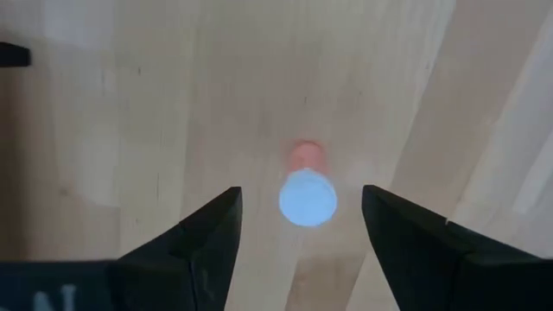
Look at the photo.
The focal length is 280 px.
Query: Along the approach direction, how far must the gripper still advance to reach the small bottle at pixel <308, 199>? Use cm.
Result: 1.6 centimeters
